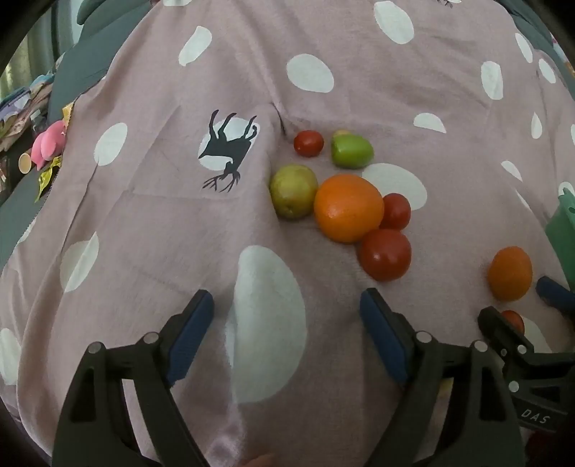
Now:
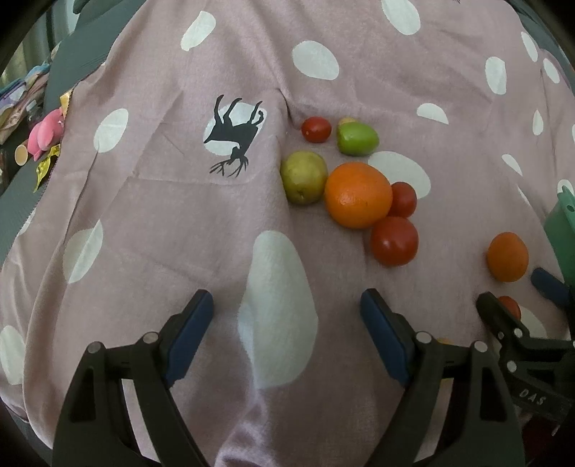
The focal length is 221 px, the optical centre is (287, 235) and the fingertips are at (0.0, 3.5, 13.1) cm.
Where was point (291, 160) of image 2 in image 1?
[279, 174]
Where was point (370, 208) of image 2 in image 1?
[360, 221]
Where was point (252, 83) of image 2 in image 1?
[246, 97]
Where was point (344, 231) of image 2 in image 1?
[335, 244]
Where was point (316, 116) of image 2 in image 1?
[309, 130]
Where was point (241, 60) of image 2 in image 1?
[236, 75]
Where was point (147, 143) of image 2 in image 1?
[143, 158]
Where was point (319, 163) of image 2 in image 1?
[308, 177]
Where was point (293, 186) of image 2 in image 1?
[281, 200]
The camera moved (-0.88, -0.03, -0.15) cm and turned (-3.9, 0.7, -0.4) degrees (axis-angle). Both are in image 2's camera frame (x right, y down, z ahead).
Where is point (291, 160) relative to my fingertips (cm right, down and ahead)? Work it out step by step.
Same point in image 1: (279, 174)
Lens distortion: small
Without the rotation = (279, 174) rotated by (3.9, -0.7, 0.4) degrees = (277, 157)
Disparity in x = 277 - 291 = -14 px
Pixels from centre = 277 - 287 = -10 px
Depth = (focal length * move right - pixels from centre * move ahead) / disparity = (221 * (-0.88) - (-10) * (-0.15)) / (-14) = (-194.48 - 1.5) / (-14) = -195.98 / (-14) = 14.0 cm
Right of the camera: about 0.3 cm
Down from the camera: about -4.9 cm
Offset = (right, down, depth) - fingertips = (0.3, -4.9, 14.0) - (0.0, 3.5, 13.1) = (0.3, -8.4, 0.9) cm
If I closed now, would that point be between the fingertips? no
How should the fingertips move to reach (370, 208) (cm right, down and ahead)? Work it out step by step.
Same point in image 1: (360, 221)
Lens distortion: too large to triangulate
Depth: about 11.9 cm
Right of the camera: about 4.7 cm
Down from the camera: about -1.5 cm
Offset = (right, down, depth) - fingertips = (4.7, -1.5, 11.9) - (0.0, 3.5, 13.1) = (4.7, -5.0, -1.2) cm
If I closed now, would that point be between the fingertips? no
